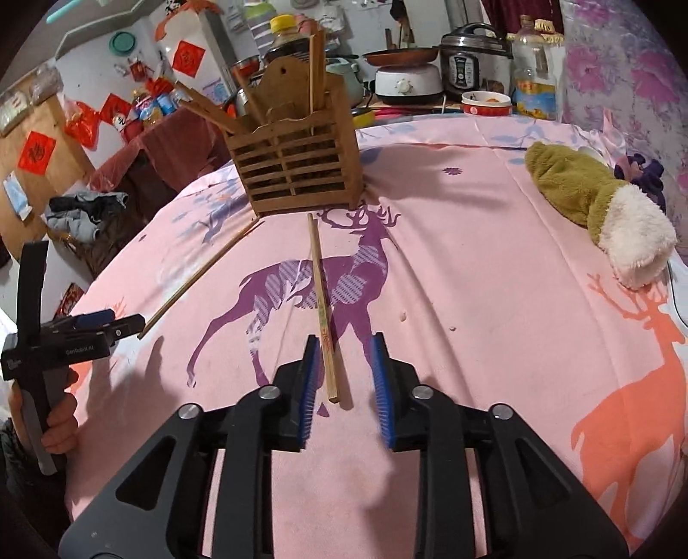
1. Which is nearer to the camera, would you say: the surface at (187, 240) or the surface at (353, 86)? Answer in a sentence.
Comparing the surface at (187, 240) and the surface at (353, 86), the smaller distance from the camera belongs to the surface at (187, 240).
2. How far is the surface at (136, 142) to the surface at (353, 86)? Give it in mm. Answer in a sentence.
Measured in 3D, the distance from the surface at (136, 142) to the surface at (353, 86) is 1361 millimetres.
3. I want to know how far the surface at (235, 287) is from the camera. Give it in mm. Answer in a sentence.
In this image, the depth of the surface at (235, 287) is roughly 240 millimetres.
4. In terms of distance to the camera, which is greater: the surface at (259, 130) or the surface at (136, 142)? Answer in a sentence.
Out of the surface at (259, 130) and the surface at (136, 142), the one further from the camera is the surface at (136, 142).
